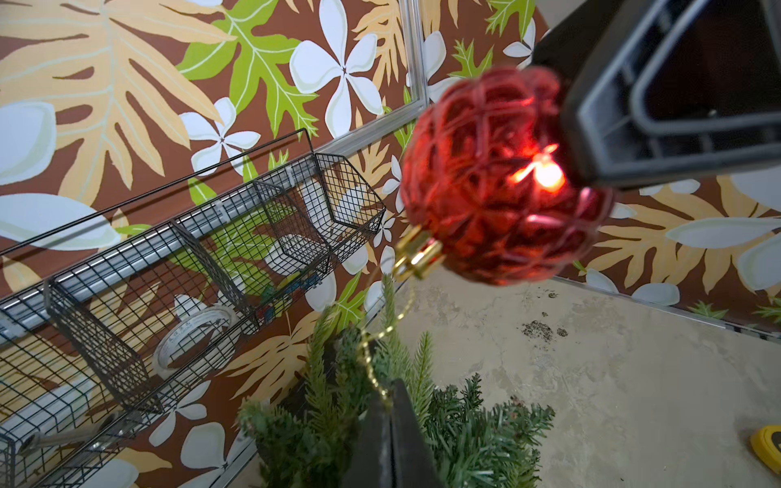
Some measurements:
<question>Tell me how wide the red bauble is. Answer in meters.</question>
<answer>0.035 metres</answer>
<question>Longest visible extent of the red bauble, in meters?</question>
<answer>0.050 metres</answer>
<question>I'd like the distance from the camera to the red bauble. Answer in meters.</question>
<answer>0.058 metres</answer>
